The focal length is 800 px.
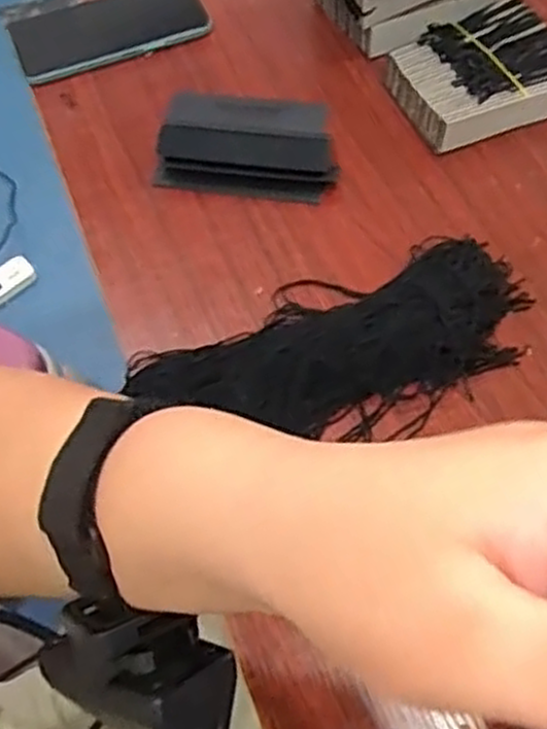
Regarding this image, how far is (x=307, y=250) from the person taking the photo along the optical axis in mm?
551

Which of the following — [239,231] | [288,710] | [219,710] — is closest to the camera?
[219,710]

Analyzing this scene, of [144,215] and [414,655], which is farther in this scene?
[144,215]

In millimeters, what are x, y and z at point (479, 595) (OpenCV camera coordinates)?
(41, 44, 166)

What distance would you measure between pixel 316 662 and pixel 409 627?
0.281 meters

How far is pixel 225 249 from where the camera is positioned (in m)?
0.556

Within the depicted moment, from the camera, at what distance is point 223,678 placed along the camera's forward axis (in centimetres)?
27.2

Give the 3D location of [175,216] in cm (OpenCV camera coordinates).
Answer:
(-7.1, -11.0, 57.5)

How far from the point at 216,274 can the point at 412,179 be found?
162 mm

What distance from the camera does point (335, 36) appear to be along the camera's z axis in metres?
0.656

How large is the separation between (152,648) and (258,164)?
38.4 cm

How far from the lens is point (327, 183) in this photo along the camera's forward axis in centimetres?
56.7

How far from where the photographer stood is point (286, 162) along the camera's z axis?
568 millimetres

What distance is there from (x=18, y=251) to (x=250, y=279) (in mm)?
1016

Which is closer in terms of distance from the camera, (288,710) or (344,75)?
(288,710)

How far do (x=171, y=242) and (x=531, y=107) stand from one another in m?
0.284

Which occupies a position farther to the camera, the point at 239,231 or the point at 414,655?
the point at 239,231

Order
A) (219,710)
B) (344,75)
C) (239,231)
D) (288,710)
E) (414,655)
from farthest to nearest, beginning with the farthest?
(344,75) > (239,231) > (288,710) > (219,710) > (414,655)

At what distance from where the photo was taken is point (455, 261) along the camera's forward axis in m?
0.509

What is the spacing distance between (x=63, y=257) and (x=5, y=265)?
0.100m

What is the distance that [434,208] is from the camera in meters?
0.562

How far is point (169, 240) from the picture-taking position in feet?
1.853

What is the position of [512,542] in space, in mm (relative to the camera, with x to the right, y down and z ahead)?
(49, 35, 171)
